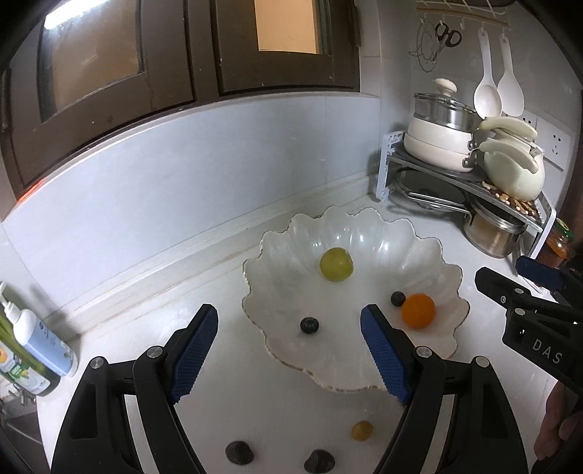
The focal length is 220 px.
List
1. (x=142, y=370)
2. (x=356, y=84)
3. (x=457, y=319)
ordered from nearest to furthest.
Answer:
(x=142, y=370) → (x=457, y=319) → (x=356, y=84)

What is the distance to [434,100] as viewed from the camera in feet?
0.948

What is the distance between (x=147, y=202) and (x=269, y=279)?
0.204 meters

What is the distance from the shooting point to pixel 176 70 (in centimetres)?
23.1

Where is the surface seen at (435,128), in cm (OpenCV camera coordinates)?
(27.9, -22.7, 31.6)

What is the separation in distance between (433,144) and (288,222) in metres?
0.328

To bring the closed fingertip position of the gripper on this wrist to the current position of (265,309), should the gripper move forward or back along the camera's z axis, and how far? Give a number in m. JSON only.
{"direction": "forward", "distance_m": 0.122}

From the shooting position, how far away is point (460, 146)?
30.3 cm

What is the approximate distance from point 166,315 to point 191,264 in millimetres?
95

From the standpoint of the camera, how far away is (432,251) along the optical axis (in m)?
0.284

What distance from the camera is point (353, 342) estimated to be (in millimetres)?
245

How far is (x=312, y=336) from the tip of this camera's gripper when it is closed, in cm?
14.6

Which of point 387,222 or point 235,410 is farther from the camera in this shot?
point 387,222

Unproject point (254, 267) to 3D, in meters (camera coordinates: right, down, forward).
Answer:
(-0.043, 0.025, 0.279)

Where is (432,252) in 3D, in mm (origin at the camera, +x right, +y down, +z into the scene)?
(212, 8, 283)

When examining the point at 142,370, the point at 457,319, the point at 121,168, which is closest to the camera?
the point at 142,370

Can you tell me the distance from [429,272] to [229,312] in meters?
0.295

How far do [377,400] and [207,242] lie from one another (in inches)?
13.12

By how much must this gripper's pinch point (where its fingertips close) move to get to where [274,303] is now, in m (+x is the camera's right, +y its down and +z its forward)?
(-0.018, 0.036, 0.145)

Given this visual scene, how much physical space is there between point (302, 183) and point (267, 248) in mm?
175

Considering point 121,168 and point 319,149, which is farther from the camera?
point 319,149

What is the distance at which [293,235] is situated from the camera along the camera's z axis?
1.094 feet

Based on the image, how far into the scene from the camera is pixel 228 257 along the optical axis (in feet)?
1.254

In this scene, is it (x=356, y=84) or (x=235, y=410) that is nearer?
(x=235, y=410)

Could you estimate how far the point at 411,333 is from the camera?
0.235m

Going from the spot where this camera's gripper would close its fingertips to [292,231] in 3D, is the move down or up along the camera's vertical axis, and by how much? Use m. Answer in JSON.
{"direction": "up", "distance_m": 0.058}

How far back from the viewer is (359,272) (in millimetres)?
328
